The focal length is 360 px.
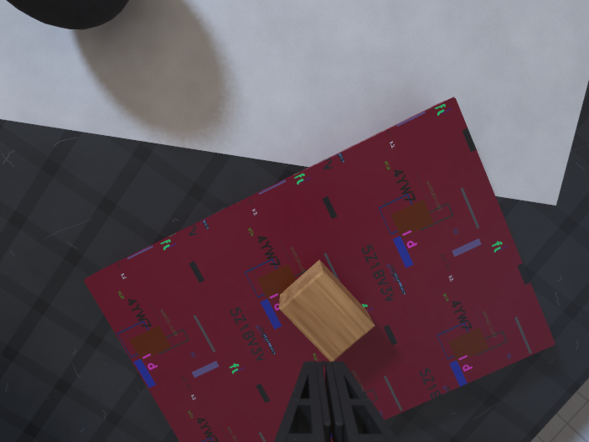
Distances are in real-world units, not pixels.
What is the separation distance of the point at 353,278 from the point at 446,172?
82 mm

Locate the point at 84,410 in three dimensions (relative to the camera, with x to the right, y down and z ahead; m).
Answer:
(-0.149, 0.134, 0.254)

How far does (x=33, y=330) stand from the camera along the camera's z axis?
0.244m

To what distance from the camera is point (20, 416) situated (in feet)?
0.833

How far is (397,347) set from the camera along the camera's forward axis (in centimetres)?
22.4

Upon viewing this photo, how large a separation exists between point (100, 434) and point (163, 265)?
0.146 metres

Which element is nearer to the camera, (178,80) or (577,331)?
(178,80)

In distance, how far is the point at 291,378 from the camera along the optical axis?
0.226m

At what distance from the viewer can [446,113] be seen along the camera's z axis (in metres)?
0.203

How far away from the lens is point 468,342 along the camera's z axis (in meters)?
0.224

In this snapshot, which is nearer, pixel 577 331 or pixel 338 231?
pixel 338 231

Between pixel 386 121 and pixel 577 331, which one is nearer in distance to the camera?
pixel 386 121

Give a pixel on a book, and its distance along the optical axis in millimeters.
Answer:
[380, 243], 214 millimeters

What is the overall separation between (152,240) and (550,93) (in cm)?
27.0

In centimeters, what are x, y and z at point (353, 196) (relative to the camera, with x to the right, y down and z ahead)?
(3.5, -1.4, 20.9)

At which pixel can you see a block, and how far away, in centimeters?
(325,311), 19.4 centimeters

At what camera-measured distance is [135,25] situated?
0.708 feet

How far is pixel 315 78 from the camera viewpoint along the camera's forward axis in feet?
0.728

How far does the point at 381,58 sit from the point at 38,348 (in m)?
0.298
